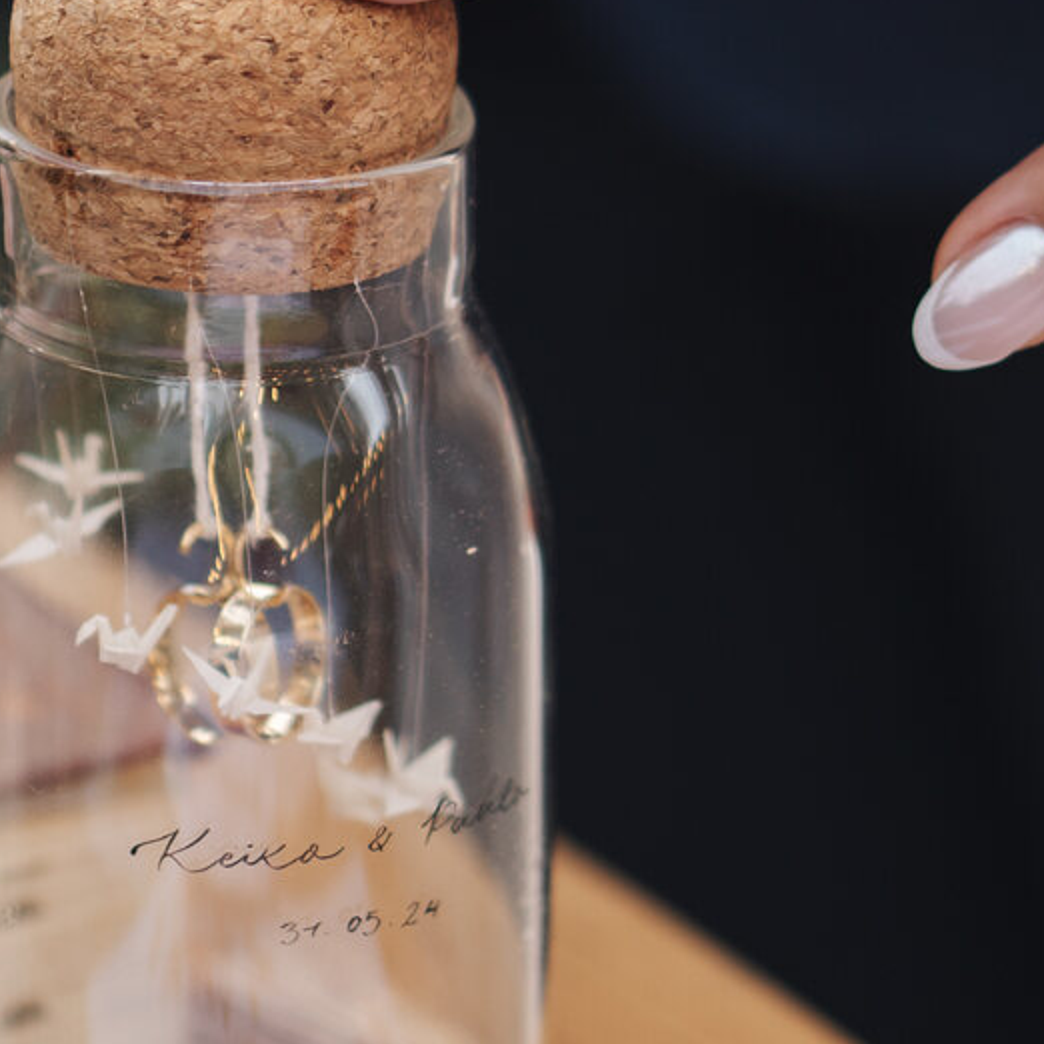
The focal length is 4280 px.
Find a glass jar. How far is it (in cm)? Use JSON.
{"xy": [231, 793], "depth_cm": 63.8}
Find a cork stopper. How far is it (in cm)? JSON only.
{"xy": [219, 115], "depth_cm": 56.1}
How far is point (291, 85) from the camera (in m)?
0.561
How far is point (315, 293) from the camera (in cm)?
58.1
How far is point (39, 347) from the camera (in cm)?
59.8
